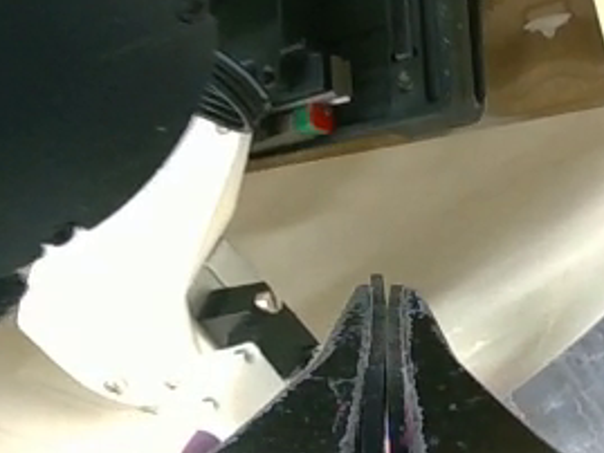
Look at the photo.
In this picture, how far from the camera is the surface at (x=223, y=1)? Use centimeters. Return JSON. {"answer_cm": 19.2}
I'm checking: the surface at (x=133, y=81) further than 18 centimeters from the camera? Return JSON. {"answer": false}
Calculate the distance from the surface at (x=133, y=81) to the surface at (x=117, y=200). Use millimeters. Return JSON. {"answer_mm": 19}
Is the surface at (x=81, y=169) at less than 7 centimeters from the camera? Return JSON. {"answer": false}
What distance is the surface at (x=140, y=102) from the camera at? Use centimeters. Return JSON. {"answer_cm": 11.2}
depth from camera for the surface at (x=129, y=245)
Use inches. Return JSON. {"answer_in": 7.4}
